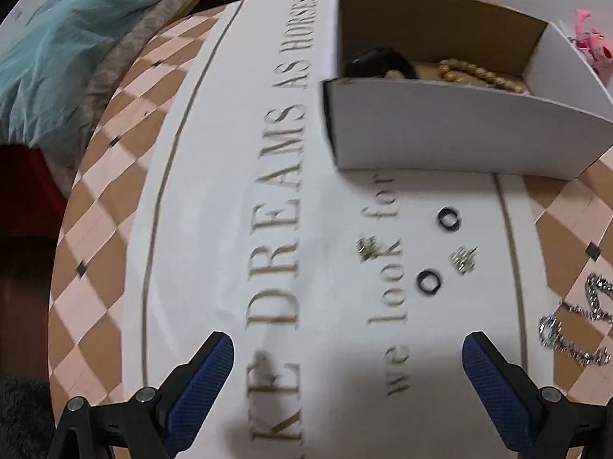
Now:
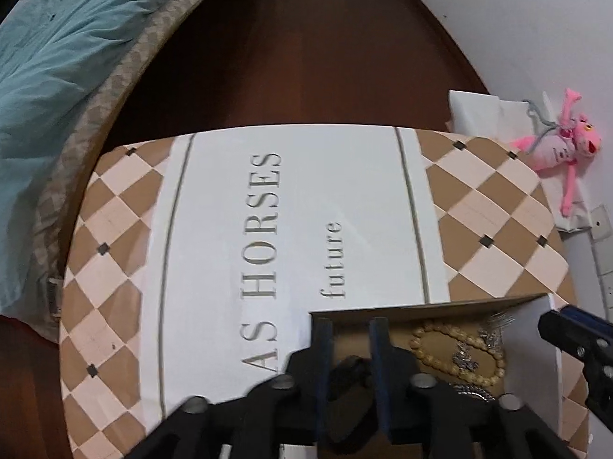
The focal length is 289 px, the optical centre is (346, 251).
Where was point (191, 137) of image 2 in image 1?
[239, 5]
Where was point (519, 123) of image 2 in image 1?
hidden
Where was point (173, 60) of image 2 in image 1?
hidden
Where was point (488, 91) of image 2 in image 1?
hidden
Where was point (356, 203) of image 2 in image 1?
hidden
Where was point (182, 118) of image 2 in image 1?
hidden
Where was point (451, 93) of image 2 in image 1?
hidden
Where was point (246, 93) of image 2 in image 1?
hidden
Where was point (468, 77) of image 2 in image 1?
hidden
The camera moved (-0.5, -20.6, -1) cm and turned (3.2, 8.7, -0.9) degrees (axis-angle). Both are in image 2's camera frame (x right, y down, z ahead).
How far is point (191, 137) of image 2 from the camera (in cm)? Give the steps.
Same point in image 1: (239, 5)
Lens distortion: too large to triangulate
Depth ≈ 26.6 cm
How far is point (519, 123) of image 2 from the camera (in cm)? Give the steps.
Same point in image 1: hidden, so can't triangulate
Depth ≈ 68.1 cm
